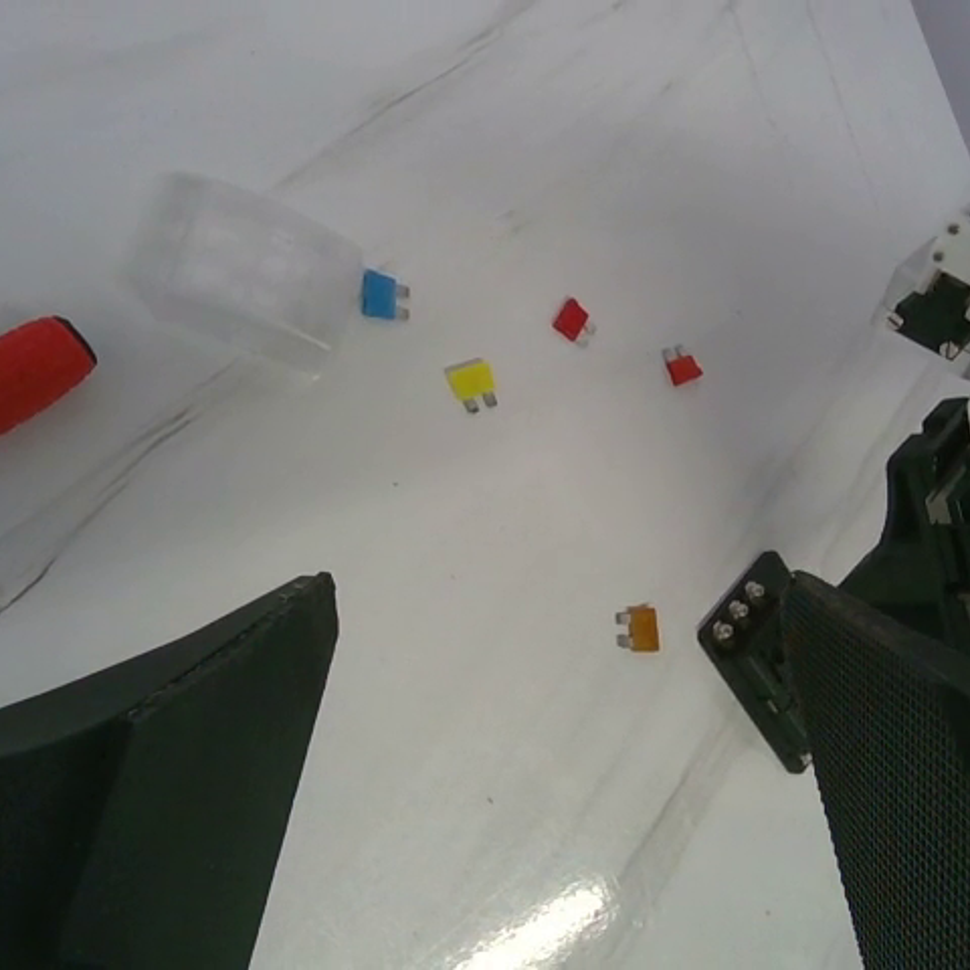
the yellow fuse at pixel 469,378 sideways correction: Left 0.030 metres.
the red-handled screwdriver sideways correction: Left 0.146 metres.
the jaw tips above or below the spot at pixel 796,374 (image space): Below.
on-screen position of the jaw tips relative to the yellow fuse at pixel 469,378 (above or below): Below.
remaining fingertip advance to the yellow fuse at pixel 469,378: 0.164 metres.
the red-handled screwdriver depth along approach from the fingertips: 0.086 metres.
